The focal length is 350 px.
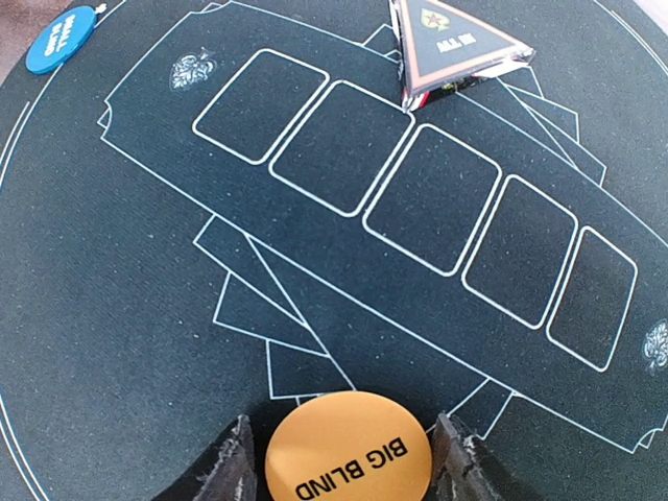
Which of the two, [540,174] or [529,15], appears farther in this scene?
[529,15]

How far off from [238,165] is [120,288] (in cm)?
5.8

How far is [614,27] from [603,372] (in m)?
0.196

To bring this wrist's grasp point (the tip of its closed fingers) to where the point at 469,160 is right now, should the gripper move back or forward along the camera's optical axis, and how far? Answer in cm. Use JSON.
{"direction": "forward", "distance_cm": 2.2}

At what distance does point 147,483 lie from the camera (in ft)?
0.288

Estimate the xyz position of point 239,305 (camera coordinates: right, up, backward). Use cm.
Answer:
(-3.0, -1.7, -10.2)

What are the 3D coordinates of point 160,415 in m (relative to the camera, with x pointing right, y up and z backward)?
(-0.057, -0.053, -0.094)

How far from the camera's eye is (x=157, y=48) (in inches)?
4.99

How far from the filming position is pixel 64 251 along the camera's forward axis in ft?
0.346

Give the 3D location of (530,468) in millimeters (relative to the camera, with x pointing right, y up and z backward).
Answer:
(64, -73, -90)

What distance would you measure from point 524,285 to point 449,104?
70 millimetres

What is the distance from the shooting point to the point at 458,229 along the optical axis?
0.356 ft

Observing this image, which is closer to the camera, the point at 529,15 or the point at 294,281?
the point at 294,281

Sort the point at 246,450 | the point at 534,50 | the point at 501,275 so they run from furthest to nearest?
the point at 534,50
the point at 501,275
the point at 246,450

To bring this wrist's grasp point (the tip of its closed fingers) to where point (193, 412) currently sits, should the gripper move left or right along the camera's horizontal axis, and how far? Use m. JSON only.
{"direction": "left", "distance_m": 0.046}

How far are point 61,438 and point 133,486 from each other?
1.36 inches

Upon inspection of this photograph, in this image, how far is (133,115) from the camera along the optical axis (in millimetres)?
118

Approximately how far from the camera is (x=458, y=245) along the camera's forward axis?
107 mm

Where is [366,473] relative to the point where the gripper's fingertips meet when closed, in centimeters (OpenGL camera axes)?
(0.6, -1.0, 0.5)

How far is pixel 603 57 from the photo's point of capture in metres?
0.131

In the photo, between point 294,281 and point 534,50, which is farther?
point 534,50

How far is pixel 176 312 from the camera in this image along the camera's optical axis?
101mm

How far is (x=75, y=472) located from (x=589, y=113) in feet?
0.832

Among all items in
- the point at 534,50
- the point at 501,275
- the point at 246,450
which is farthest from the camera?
the point at 534,50

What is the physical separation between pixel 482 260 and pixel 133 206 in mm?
119

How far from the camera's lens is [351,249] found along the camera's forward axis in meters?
0.107

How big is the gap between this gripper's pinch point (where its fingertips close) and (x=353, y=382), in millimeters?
17
